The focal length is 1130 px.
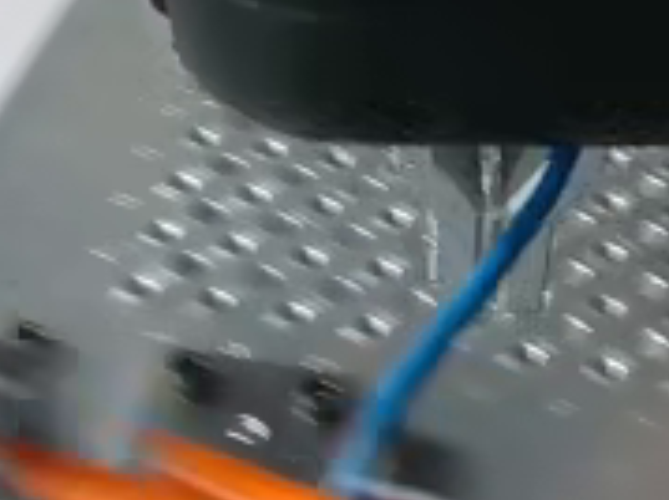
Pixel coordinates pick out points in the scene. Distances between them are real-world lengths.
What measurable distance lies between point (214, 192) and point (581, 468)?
128 mm

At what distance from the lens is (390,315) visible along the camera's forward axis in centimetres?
29.2

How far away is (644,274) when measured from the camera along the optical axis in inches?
11.97

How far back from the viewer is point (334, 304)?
0.966 feet

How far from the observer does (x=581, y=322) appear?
0.958 feet

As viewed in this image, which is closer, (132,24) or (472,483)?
(472,483)

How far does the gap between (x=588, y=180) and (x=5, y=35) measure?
4.240ft

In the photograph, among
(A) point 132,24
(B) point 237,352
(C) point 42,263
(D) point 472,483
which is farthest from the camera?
(A) point 132,24

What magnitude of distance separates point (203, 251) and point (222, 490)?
0.076m

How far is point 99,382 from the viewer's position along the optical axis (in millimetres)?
277

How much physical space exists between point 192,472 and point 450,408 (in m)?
0.062

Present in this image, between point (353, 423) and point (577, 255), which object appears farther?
point (577, 255)

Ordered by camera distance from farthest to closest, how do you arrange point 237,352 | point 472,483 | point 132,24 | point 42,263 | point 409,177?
point 132,24 → point 409,177 → point 42,263 → point 237,352 → point 472,483

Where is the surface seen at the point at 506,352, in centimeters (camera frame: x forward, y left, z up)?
(28.5, -4.3, -2.6)

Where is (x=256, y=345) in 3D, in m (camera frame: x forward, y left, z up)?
(0.285, 0.019, -0.024)

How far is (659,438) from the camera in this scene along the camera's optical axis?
0.268 meters

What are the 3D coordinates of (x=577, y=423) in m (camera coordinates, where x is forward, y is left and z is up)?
(0.270, -0.058, -0.042)

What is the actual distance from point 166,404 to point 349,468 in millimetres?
45

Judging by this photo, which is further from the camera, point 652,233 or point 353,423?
point 652,233

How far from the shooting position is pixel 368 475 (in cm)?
26.0

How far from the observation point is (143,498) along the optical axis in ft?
0.823

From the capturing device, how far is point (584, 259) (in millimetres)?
307

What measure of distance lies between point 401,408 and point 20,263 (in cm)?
10.9
